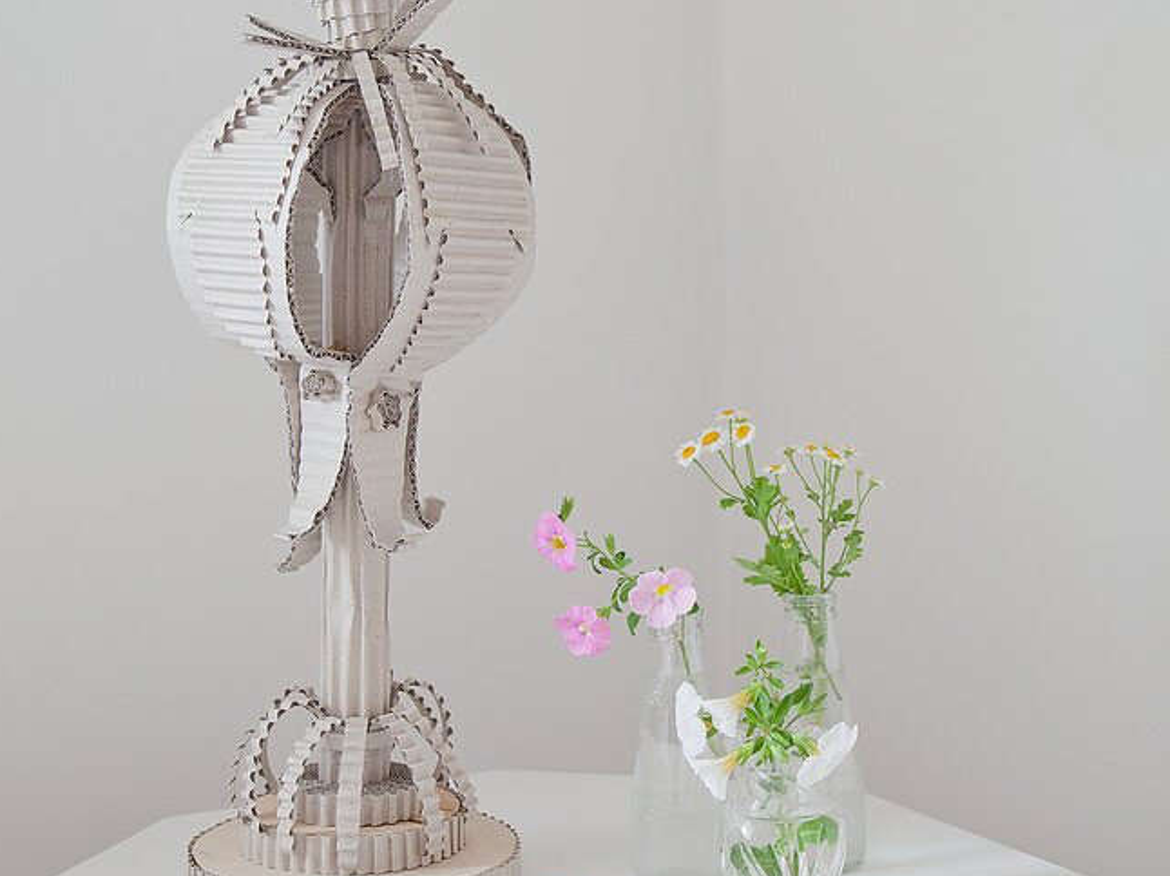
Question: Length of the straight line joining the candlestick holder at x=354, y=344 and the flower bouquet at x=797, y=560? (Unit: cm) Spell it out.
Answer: thirty centimetres

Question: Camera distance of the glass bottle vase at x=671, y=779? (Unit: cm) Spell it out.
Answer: one hundred sixty-one centimetres

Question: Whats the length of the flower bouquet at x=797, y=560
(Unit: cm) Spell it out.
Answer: twenty-eight centimetres

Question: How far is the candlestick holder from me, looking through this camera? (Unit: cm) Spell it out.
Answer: one hundred fifty-nine centimetres

